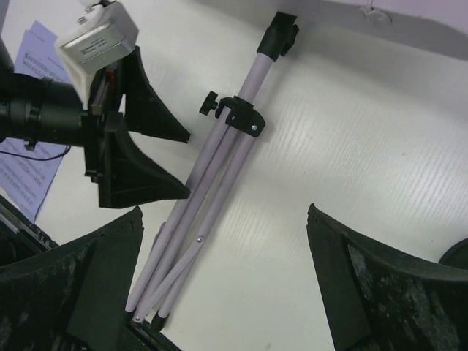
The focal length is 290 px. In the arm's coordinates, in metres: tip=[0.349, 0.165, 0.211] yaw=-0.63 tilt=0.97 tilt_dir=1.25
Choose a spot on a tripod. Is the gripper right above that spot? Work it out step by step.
Tripod: pixel (219, 161)
Going straight down, the gripper lands at: (300, 198)
Gap right in the picture: about -0.088 m
Gap up in the picture: about 0.045 m
Picture right, in the arm's axes = (cos(yaw), sin(yaw)) = (cos(-0.63), sin(-0.63)) = (0.808, -0.589)
Picture up, in the arm's axes = (-sin(yaw), cos(yaw)) = (0.589, 0.808)
Move = gap right * picture right + gap up * picture up = -0.088 * (0.808, -0.589) + 0.045 * (0.589, 0.808) = (-0.045, 0.088) m
Target = tip + move = (0.349, 0.165) + (-0.045, 0.088) = (0.304, 0.253) m
Length of the move = sqrt((-0.045)^2 + 0.088^2) = 0.099 m
Lined up (within 0.02 m)? 0.099 >= 0.02, so no
